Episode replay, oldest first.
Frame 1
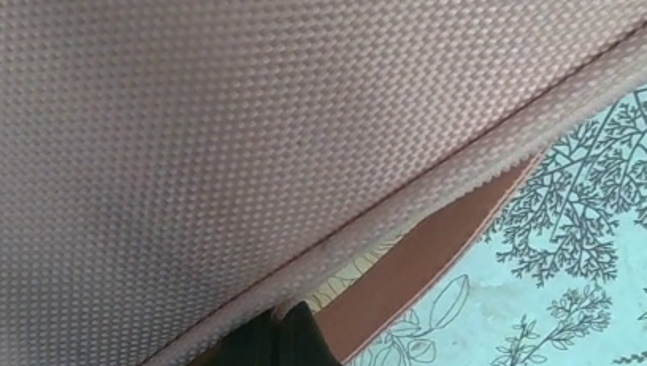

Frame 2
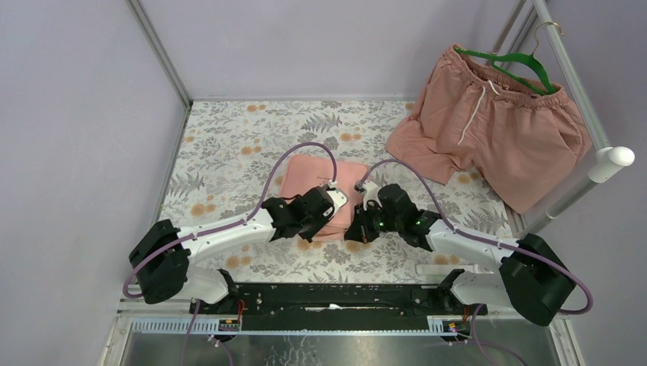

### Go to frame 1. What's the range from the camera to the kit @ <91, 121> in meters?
0.102 meters

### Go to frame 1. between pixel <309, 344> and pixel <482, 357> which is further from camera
Pixel <482, 357>

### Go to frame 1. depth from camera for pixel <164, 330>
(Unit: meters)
0.111 meters

